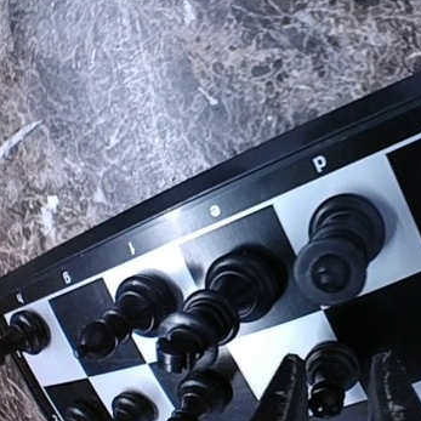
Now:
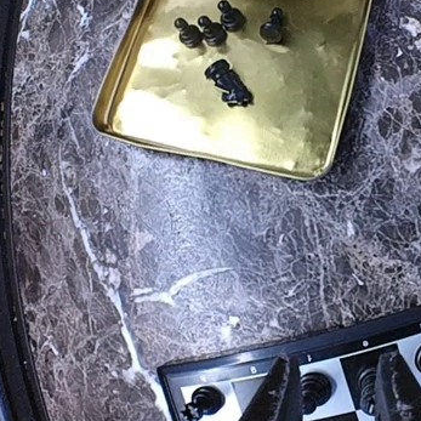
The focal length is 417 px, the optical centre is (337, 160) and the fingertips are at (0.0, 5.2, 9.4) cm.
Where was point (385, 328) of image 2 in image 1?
[247, 174]
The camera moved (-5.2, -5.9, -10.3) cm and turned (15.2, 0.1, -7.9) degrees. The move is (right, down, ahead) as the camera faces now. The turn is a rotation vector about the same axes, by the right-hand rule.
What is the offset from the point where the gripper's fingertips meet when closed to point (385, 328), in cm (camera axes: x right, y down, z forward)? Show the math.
Same point in image 1: (247, 174)
Lens distortion: large, but it has little effect on this depth
With the camera's turn undone = (247, 174) rotated by (-15.2, -0.1, 7.9) degrees = (234, 275)
Shift in x = 234 - 385 = -151 px
Pixels from centre = 234 - 337 = -103 px
Depth = (focal length · move right - pixels from centre · move ahead) / shift = (417 · (-5.2) - (-103) · (-10.3)) / (-151) = (-2168.4 - 1060.9) / (-151) = -3229.3 / (-151) = 21.4 cm
Right of the camera ≈ 2.6 cm
Down from the camera ≈ 9.1 cm
From the fingertips = (right, down, depth) - fingertips = (2.6, 9.1, 21.4) - (0.0, 5.2, 9.4) = (2.6, 3.9, 12.0) cm
Would the fingertips close on that exact spot? no
